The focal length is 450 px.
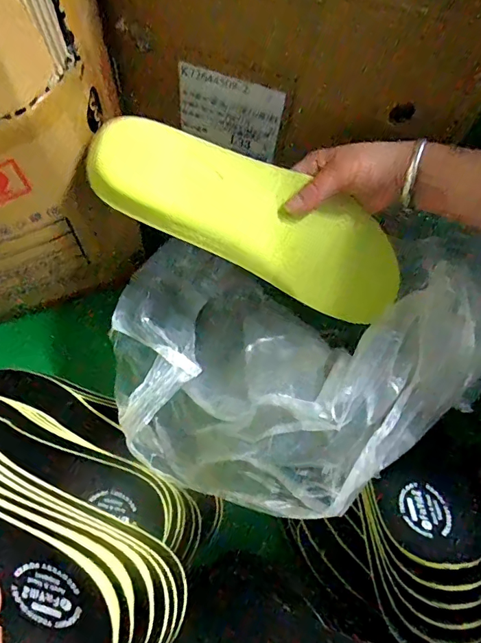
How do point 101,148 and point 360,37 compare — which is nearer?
point 360,37

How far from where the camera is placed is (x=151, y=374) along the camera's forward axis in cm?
35.2

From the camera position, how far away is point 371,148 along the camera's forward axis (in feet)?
1.173

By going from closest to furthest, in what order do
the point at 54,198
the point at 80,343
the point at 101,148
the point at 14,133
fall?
the point at 14,133
the point at 101,148
the point at 54,198
the point at 80,343

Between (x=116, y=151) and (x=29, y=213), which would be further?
(x=29, y=213)

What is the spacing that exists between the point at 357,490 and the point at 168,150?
280 millimetres

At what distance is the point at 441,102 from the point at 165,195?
0.211m

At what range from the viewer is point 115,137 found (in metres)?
0.319

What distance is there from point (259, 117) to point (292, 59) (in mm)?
70

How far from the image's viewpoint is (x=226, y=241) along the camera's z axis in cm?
35.7

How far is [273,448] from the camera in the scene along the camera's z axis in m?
0.285

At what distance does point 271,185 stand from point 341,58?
10.2 centimetres

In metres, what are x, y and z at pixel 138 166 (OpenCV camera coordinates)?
(-0.075, -0.115, 0.327)

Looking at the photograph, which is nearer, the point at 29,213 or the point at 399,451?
the point at 399,451

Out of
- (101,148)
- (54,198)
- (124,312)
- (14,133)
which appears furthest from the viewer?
(124,312)

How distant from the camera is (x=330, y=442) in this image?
273 mm

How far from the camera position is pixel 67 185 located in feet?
1.182

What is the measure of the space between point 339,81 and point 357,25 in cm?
6.5

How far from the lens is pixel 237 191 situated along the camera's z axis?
1.145 ft

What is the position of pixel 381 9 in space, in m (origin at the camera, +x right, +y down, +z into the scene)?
(0.081, -0.180, 0.255)

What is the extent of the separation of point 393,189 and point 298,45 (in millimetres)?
134

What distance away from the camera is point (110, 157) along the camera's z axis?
323 millimetres

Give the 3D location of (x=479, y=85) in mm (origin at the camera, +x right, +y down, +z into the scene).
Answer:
(153, -151, 286)
